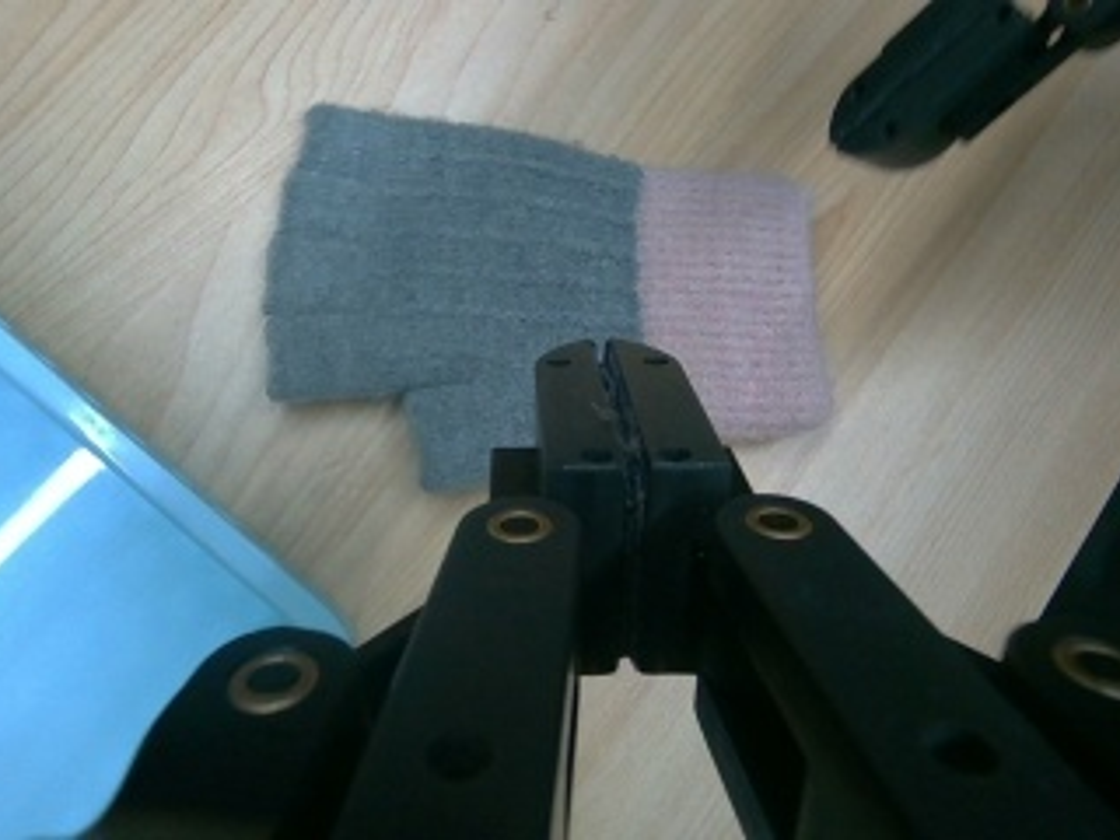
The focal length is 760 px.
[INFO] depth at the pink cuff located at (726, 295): 23.2 centimeters
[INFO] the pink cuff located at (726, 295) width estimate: 5.6 centimeters
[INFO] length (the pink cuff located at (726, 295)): 8.4 centimeters
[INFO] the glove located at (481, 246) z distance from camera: 22.1 centimeters
